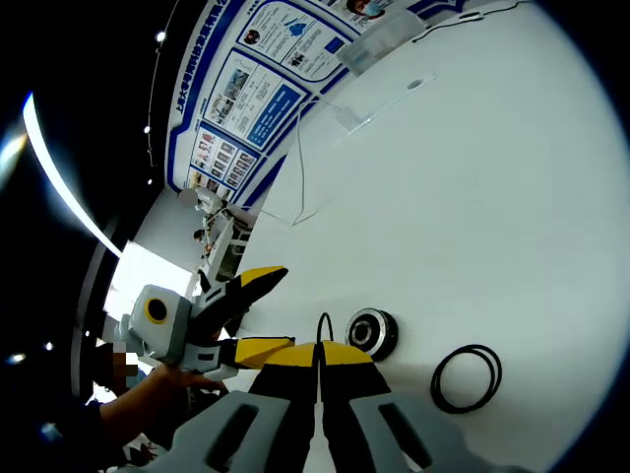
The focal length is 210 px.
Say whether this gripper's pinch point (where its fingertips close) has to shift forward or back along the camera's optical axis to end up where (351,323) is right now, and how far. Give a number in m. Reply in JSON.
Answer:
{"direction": "forward", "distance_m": 0.034}

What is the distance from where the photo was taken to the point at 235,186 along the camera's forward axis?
10.997ft

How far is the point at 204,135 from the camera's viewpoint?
2393 mm

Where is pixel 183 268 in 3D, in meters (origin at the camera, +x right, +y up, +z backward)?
(-2.795, -0.500, -3.638)

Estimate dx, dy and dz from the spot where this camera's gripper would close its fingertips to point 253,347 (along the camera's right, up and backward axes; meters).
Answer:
(-0.055, -0.019, -0.018)

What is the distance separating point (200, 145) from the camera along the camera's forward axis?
2.555 metres

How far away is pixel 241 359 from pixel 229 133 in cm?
296.3

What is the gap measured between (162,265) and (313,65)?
14.006 ft

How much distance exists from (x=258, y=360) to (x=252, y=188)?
3.543 metres

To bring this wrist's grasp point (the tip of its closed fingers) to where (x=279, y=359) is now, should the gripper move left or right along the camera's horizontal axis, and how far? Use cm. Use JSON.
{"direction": "left", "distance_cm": 2.2}

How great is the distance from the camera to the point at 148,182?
9.360 feet

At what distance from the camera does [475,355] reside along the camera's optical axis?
8.7 centimetres

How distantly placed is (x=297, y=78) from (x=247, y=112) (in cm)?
78.9

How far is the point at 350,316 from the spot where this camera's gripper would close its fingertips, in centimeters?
7.2

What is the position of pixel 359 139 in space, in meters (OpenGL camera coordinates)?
(0.080, 0.205, -0.366)

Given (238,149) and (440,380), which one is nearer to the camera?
(440,380)

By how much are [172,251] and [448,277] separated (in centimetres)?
464.4

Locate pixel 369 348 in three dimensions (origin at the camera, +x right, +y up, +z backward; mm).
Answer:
(37, -76, -136)

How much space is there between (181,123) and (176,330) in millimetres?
3310

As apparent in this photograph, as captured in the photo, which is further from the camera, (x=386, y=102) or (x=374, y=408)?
(x=386, y=102)

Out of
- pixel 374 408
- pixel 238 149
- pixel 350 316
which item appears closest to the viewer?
pixel 374 408

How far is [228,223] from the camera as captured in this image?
79.74 inches

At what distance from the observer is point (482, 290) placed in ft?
0.338

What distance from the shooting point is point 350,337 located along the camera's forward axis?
155 mm

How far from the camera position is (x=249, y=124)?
222.2 centimetres

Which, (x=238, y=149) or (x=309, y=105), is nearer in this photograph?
(x=309, y=105)

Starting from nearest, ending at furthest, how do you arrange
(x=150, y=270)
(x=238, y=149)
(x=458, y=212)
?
(x=458, y=212) → (x=238, y=149) → (x=150, y=270)
